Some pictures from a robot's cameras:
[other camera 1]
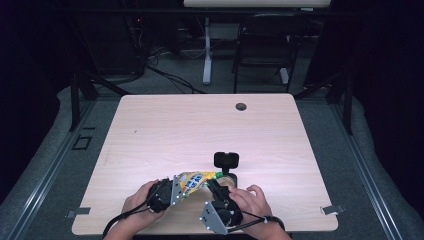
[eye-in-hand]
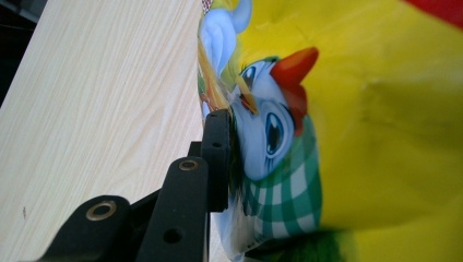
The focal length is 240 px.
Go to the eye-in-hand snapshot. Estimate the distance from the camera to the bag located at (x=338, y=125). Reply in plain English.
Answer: Looks like 49 mm.
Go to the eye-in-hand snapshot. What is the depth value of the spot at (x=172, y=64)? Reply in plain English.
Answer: The depth is 205 mm.
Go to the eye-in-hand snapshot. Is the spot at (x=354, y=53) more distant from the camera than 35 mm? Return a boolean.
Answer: True
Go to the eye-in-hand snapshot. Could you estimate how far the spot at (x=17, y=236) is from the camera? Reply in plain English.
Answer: It's 278 mm away.
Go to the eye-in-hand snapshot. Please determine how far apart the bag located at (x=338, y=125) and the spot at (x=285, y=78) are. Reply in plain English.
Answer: Approximately 20 mm.
